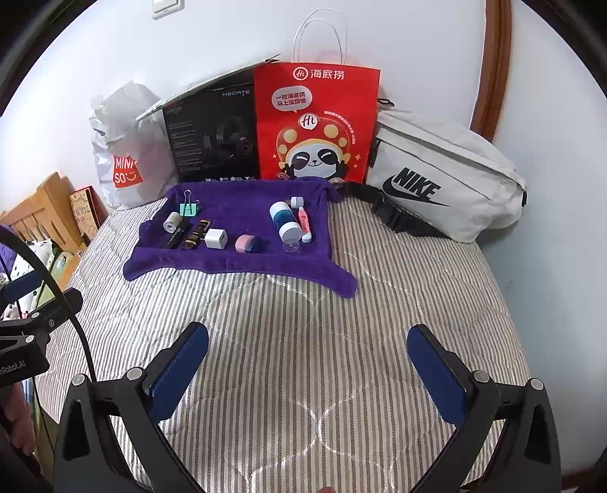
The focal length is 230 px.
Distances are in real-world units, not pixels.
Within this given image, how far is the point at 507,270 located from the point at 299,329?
541 mm

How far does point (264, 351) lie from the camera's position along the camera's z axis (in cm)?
26.8

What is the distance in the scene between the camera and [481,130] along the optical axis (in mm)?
430

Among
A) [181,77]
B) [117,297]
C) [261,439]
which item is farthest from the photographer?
[181,77]

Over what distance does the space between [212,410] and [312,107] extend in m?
0.499

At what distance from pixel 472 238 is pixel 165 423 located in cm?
59.8

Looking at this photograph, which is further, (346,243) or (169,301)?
(346,243)

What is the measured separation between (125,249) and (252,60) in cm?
48.9

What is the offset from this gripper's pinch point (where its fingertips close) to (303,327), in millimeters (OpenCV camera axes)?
(-7, 54, 162)

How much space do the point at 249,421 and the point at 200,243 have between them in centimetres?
29.6

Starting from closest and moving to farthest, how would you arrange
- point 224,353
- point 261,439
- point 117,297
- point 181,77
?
1. point 261,439
2. point 224,353
3. point 117,297
4. point 181,77

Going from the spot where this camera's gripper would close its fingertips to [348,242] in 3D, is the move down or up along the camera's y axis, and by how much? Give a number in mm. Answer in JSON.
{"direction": "up", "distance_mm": 63}

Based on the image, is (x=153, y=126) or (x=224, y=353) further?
(x=153, y=126)

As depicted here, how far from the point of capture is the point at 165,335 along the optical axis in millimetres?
271

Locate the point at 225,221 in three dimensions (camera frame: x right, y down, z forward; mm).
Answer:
(-157, -69, 419)

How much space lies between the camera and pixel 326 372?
0.252m

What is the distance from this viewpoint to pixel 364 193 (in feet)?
1.538

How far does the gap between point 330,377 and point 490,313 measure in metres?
0.287

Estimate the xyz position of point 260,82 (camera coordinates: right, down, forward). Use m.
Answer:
(-0.085, -0.314, 0.327)

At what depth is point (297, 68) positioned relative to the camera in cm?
31.1

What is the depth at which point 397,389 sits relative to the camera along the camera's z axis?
0.765ft

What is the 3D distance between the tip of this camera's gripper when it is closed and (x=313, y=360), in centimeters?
15.8

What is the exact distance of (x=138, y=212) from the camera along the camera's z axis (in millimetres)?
457

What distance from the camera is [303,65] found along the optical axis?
0.308 meters

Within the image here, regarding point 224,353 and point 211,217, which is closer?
point 224,353

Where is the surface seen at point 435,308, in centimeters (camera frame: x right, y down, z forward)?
(19.1, 7.6, 30.7)

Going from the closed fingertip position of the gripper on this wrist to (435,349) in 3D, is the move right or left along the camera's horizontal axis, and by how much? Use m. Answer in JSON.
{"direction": "right", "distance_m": 0.051}
